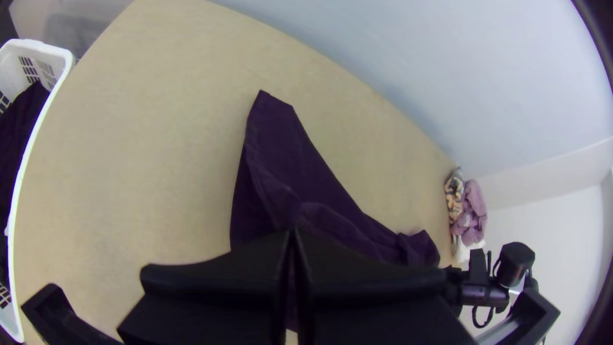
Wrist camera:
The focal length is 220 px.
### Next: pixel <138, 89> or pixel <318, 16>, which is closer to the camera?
pixel <138, 89>

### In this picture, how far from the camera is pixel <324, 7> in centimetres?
33.4 cm

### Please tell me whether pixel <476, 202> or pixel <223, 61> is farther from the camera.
pixel <476, 202>

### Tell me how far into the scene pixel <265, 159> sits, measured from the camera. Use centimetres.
31.3 cm

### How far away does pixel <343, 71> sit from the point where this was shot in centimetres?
44.9 cm

